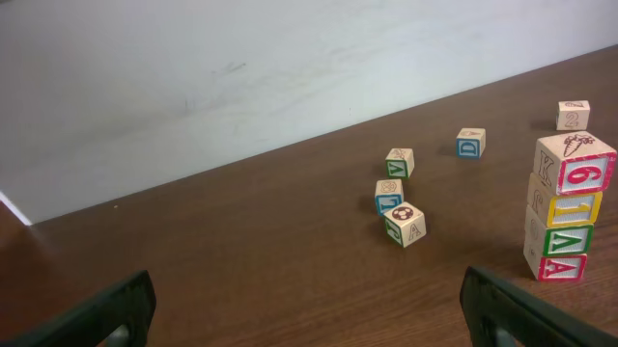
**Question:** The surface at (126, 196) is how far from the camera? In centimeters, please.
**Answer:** I'd say 64.3cm.

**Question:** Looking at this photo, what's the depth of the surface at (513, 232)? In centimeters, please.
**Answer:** About 30.5cm.

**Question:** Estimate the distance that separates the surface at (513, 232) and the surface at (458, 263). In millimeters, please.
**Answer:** I get 67mm.

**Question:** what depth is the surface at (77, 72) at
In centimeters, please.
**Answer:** Its depth is about 53.4cm.

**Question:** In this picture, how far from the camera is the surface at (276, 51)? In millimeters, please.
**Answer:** Close to 556mm.

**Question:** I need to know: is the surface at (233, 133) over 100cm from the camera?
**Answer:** nope

